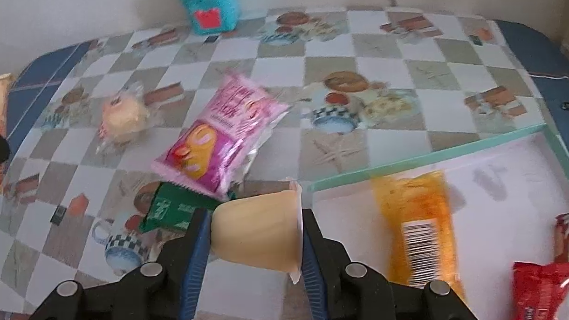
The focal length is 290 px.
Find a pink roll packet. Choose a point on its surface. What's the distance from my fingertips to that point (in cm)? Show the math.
Where the fingertips would meet: pixel (251, 219), depth ≈ 12.9 cm
Pink roll packet: pixel (207, 155), depth ≈ 20.2 cm
Forward = object depth − fingertip depth = 20.2 − 12.9 = 7.3 cm
Right of the fingertips ≈ -3.1 cm
Down from the fingertips ≈ -2.5 cm
Total distance = √(forward² + right² + down²) = √(7.3² + (-3.1)² + (-2.5)²) = 8.3 cm
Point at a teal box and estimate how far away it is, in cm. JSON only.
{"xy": [212, 2], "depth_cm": 39.5}
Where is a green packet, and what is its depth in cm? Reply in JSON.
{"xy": [173, 206], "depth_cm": 22.7}
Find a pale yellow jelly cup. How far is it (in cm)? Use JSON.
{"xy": [258, 231], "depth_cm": 10.6}
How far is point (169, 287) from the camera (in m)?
0.071
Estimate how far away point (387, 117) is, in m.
0.273
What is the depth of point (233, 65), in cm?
37.6
